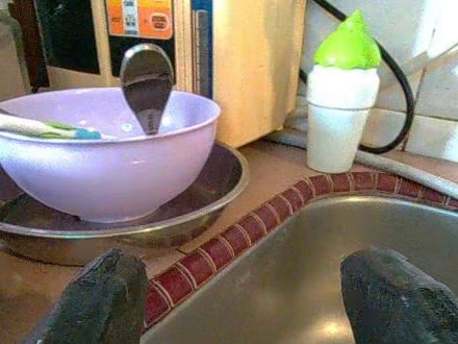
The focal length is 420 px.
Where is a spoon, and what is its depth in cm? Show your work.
Pixel: (146, 83)
Endpoints: (122, 88), (172, 88)
Size in pixels = 172 - 122 = 50 px
Real size ≈ 3.0 cm
Distance from the camera = focal length * real size / size in pixels = 420 * 3.0 / 50 = 25.2 cm
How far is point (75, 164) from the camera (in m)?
0.211
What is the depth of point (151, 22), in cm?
31.3
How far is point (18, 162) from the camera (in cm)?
21.8
